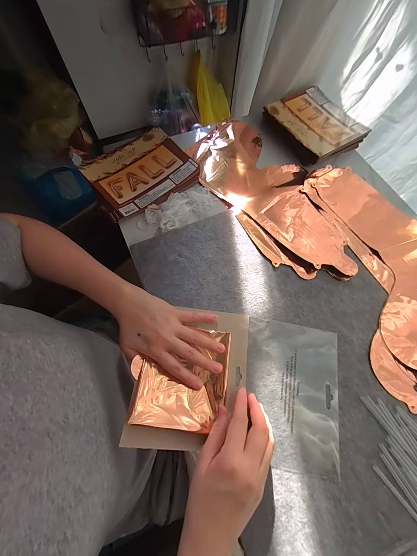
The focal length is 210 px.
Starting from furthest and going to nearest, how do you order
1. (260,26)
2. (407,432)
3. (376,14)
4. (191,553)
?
(260,26), (376,14), (407,432), (191,553)

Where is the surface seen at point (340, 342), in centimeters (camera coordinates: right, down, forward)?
(22.2, 10.8, 34.9)

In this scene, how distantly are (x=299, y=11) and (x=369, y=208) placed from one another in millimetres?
420

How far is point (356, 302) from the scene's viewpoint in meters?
0.38

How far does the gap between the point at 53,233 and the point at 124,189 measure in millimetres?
165

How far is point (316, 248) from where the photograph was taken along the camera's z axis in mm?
398

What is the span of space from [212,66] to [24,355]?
118.4 centimetres

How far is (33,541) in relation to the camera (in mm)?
172

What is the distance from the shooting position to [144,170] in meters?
0.45

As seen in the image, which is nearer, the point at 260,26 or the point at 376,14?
the point at 376,14

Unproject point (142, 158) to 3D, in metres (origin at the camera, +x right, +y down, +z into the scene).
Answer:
(-0.148, -0.267, 0.464)

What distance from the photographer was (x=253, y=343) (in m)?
0.34

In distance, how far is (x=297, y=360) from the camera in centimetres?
33.5

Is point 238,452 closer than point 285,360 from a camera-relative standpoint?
Yes

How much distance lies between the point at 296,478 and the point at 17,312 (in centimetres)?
43.6

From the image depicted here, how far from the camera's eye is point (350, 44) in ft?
1.57

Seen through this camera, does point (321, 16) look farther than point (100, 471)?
Yes

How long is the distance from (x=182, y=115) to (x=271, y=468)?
1.20 m

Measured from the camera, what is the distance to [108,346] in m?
0.40

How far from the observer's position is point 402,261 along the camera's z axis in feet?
1.75

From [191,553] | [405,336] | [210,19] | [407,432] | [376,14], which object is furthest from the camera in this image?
[210,19]

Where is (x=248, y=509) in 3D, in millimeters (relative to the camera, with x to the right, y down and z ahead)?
(43, 244, 219)

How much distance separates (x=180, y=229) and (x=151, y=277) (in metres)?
0.11
